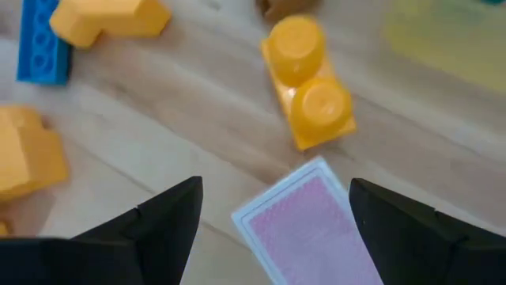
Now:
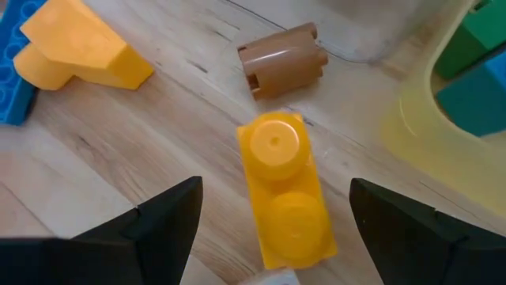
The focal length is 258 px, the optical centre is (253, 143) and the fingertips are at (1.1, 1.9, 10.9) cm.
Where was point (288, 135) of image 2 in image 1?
[307, 31]
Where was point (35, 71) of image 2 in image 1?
[69, 29]
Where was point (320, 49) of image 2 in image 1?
out of view
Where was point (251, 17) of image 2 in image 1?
out of view
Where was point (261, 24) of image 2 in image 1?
out of view
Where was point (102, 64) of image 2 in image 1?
[129, 10]
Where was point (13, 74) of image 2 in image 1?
[49, 38]
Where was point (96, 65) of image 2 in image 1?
[124, 11]
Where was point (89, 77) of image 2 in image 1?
[116, 28]
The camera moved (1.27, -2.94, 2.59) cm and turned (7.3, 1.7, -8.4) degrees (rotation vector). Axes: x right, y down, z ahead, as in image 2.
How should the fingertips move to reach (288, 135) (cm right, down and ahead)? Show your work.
In image 1: (307, 31)
Lens distortion: small
Without the rotation = (307, 31) rotated by (-7.3, -1.7, 8.4) degrees = (310, 77)
Shift in y = 77 - 135 = -58 px
Pixels from centre = 77 - 143 = -66 px
Depth = (focal length × move down - pixels from centre × move ahead) / shift = (258 × (-2.94) - (-66) × 2.59) / (-58) = (-758.52 - (-170.94)) / (-58) = -587.58 / (-58) = 10.1 cm
Right of the camera = (x - centre x) × depth / focal length = (288 - 253) × 10.1 / 258 = 1.4 cm
Down from the camera = (y - centre y) × depth / focal length = (135 - 143) × 10.1 / 258 = -0.3 cm
Offset = (right, down, depth) - fingertips = (1.4, -0.3, 10.1) - (1.1, 1.9, 10.9) = (0.3, -2.2, -0.8) cm
Between the fingers? no
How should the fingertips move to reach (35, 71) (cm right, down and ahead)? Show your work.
In image 1: (69, 29)
Lens distortion: small
Without the rotation = (69, 29) rotated by (-7.3, -1.7, 8.4) degrees = (83, 40)
Shift in x = 83 - 35 = 48 px
Pixels from centre = 83 - 253 = -170 px
Depth = (focal length × move right - pixels from centre × move ahead) / shift = (258 × 1.27 - (-170) × 2.59) / 48 = (327.66 - (-440.3)) / 48 = 767.96 / 48 = 16.0 cm
Right of the camera ≈ -13.7 cm
Down from the camera ≈ -4.5 cm
Offset = (right, down, depth) - fingertips = (-13.7, -4.5, 16.0) - (1.1, 1.9, 10.9) = (-14.8, -6.4, 5.1) cm
Between the fingers? no
